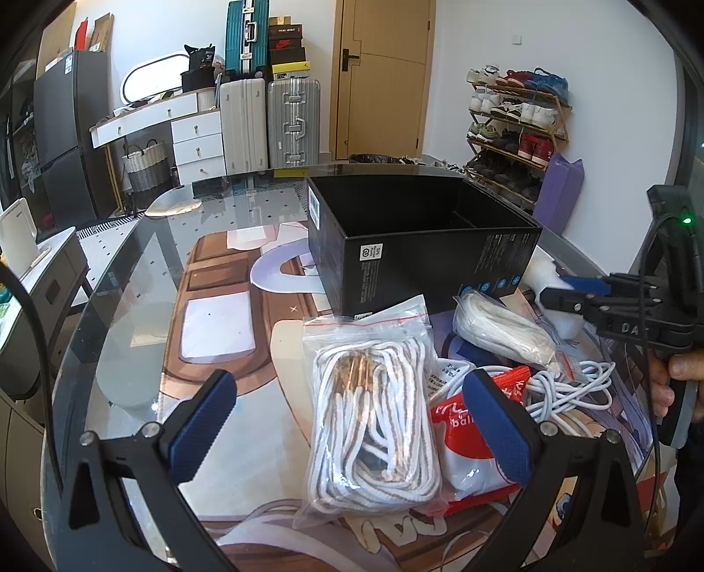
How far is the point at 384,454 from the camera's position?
0.098m

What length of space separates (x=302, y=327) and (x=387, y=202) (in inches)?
5.84

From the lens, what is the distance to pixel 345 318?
17.4 centimetres

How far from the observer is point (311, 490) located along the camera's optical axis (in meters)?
0.093

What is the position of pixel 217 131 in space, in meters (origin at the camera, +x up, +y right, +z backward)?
(1.027, -0.852, -1.353)

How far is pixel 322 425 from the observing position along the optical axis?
0.370 feet

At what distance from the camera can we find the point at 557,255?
12.09 inches

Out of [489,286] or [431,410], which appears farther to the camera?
[489,286]

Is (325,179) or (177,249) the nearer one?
(325,179)

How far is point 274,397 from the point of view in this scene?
0.468 ft

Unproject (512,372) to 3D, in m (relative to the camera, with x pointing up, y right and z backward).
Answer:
(-0.041, 0.083, -0.117)

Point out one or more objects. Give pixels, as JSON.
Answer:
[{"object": "bagged striped rope", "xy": [374, 423]}]

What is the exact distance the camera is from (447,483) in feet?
0.305

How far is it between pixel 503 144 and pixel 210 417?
179.2 centimetres

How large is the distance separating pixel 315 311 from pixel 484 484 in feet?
0.518

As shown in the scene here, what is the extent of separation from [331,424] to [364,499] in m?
0.038

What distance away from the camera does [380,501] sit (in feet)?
0.276

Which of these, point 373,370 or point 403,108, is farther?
point 403,108
